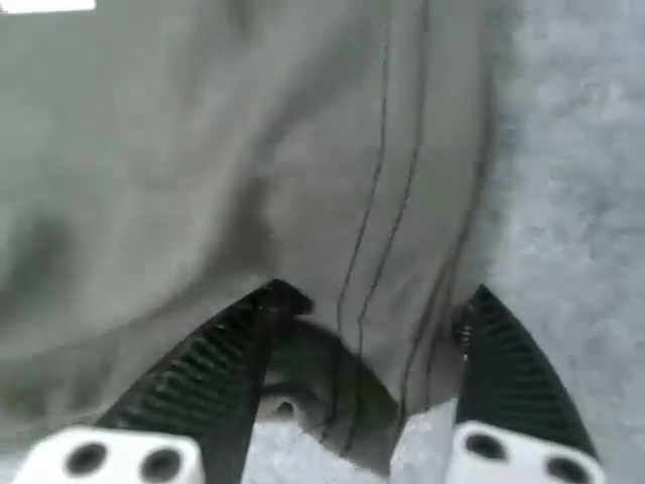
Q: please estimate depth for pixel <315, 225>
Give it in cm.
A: about 11.4 cm
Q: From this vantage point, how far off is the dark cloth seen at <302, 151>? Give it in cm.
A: about 10.7 cm
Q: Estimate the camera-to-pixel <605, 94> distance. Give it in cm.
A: about 10.1 cm
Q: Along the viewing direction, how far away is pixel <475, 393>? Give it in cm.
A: about 8.7 cm
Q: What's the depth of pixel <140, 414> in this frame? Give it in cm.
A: about 8.1 cm
